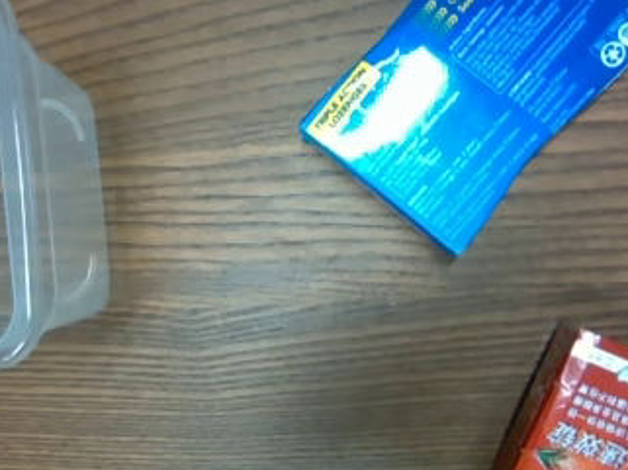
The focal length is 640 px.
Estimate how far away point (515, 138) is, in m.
0.236
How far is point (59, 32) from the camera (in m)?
0.305
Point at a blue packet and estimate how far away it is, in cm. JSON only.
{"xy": [515, 36], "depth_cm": 23.5}
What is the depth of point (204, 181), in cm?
29.3
